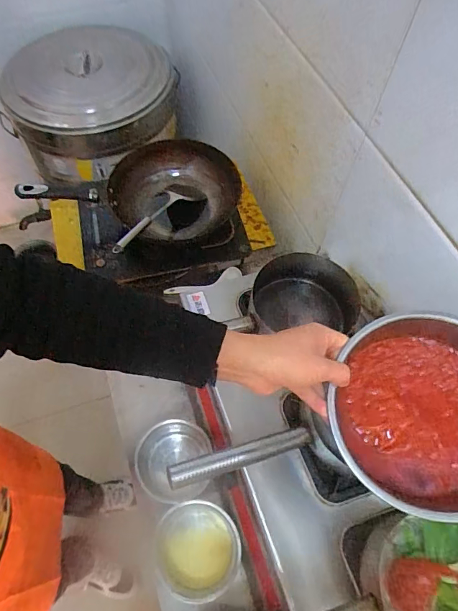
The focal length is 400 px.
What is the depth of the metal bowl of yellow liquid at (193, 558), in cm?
65.9
